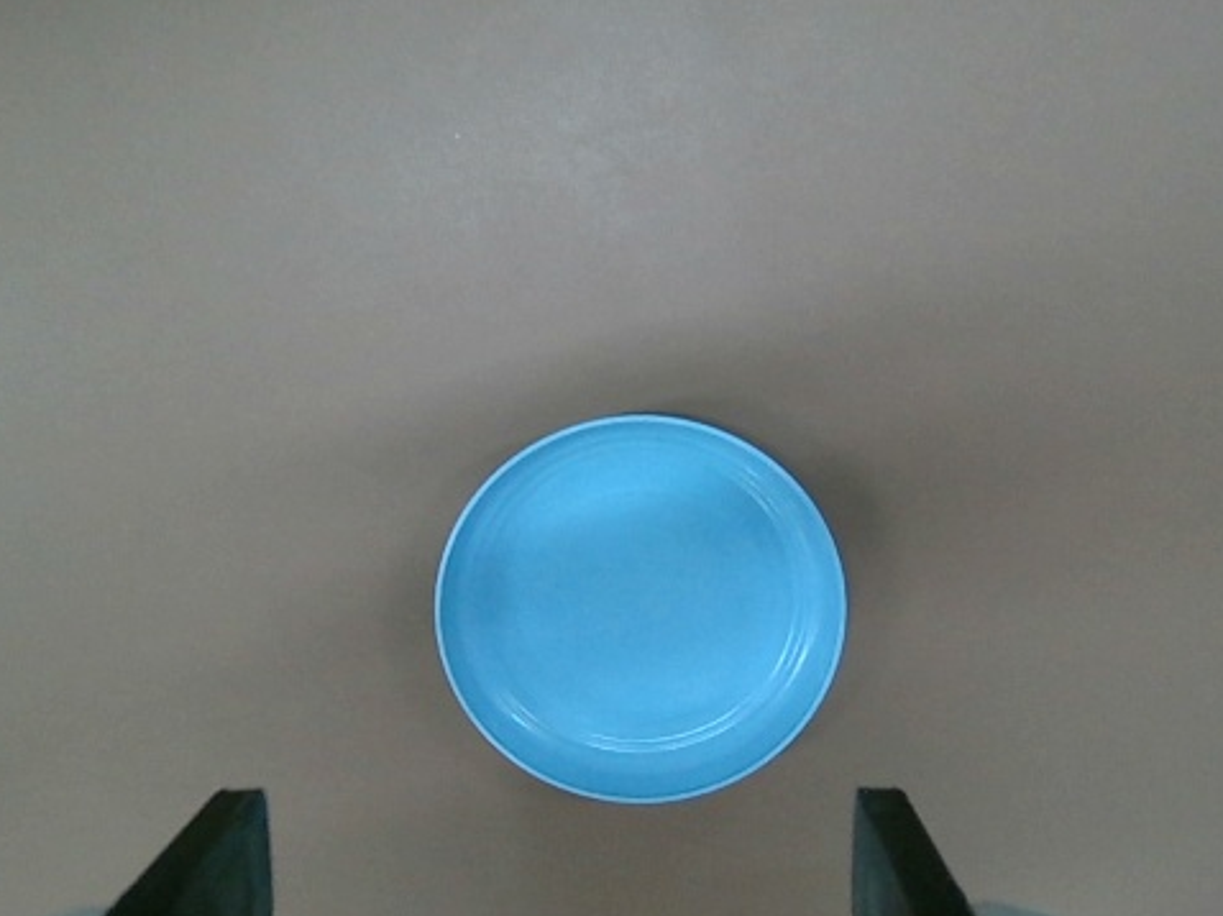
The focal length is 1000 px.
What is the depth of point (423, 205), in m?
0.47
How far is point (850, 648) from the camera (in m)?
0.51
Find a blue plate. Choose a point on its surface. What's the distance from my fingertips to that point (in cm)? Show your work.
Where the fingertips would meet: pixel (564, 811), depth ≈ 16.4 cm
Blue plate: pixel (646, 589), depth ≈ 49.5 cm
Forward = object depth - fingertip depth = 49.5 - 16.4 = 33.1 cm
Right of the fingertips ≈ 2.0 cm
Down from the fingertips ≈ 1.4 cm
Distance = √(forward² + right² + down²) = √(33.1² + 2.0² + 1.4²) = 33.2 cm
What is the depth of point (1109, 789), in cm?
52.1
